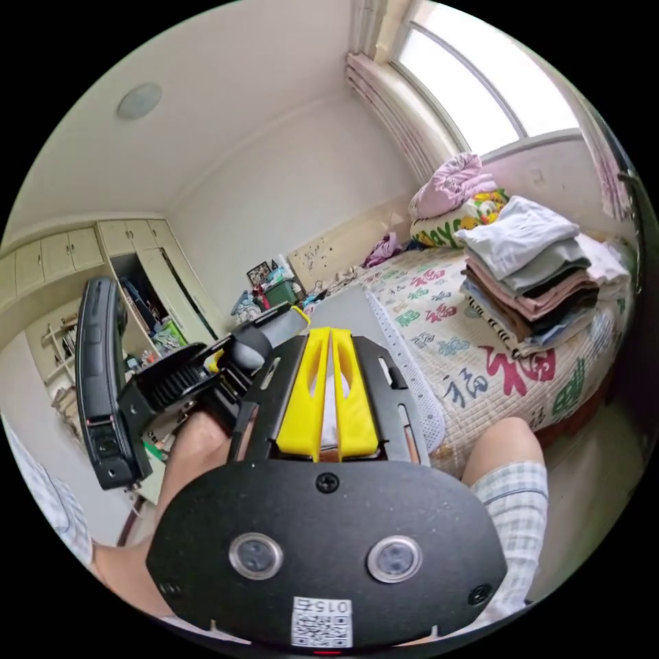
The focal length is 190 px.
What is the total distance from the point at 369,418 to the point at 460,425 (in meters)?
0.390

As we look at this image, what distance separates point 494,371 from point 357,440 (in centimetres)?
47.1

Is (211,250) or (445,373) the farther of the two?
(211,250)

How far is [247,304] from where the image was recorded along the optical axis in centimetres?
238.1

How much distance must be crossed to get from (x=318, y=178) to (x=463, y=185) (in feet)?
6.358

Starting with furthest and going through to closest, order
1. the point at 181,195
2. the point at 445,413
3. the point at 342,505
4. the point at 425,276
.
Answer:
the point at 181,195
the point at 425,276
the point at 445,413
the point at 342,505

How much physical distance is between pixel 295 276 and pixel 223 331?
1463 mm

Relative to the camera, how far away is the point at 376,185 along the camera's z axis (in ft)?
6.902

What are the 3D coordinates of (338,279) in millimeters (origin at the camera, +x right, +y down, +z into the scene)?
(78, -628, 2145)

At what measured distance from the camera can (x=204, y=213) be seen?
2.292 m

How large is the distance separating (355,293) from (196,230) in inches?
111.64

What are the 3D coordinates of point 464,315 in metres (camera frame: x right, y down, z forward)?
(0.459, -0.066, 0.576)

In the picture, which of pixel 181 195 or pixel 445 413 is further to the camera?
pixel 181 195

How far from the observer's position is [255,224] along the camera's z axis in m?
2.399

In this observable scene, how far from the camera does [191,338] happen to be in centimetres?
226.1

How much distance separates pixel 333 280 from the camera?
223.2 centimetres

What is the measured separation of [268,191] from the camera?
2188mm

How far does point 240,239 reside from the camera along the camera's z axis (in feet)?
8.168

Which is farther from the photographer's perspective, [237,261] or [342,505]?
[237,261]

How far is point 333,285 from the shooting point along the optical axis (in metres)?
2.106

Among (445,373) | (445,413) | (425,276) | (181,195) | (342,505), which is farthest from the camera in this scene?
(181,195)

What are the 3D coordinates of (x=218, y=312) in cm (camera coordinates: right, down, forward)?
(-188.1, -36.6, 292.3)

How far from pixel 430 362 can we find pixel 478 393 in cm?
18.0
